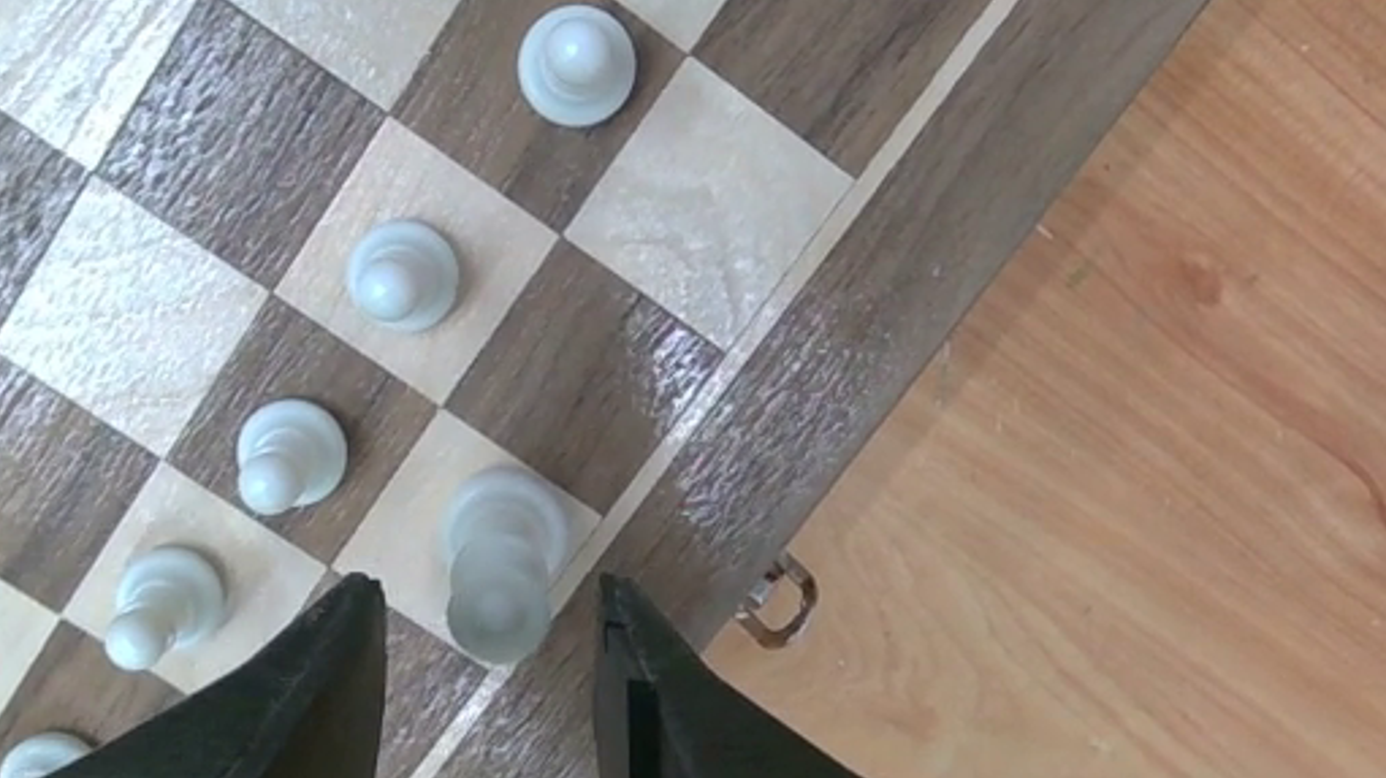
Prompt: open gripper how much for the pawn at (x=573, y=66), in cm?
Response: 1.6

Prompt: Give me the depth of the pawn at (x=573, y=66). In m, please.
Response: 0.152

